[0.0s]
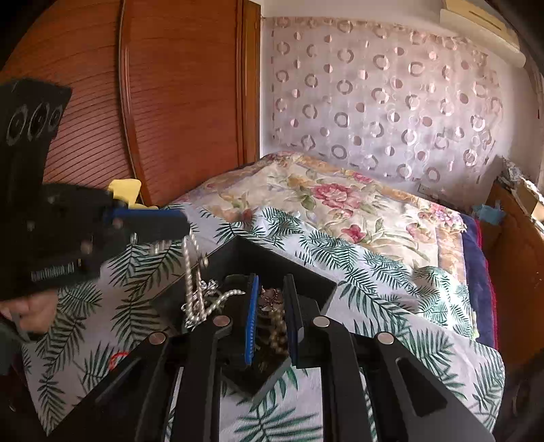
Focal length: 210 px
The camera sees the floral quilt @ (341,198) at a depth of 99 centimeters.
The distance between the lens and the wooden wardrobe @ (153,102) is 67 centimeters.
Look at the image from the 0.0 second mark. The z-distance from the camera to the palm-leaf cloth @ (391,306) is 22 centimeters.
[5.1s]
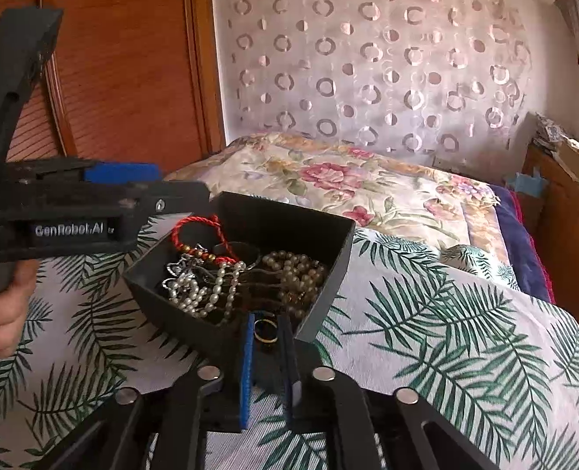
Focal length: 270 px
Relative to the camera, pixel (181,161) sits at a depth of 117 centimeters.
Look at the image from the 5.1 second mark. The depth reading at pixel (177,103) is 103 centimeters.
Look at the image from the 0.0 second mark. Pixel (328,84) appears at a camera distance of 151 centimeters.
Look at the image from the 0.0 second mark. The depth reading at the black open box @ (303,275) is 20 centimeters.
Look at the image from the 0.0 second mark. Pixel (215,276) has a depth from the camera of 22 centimeters.
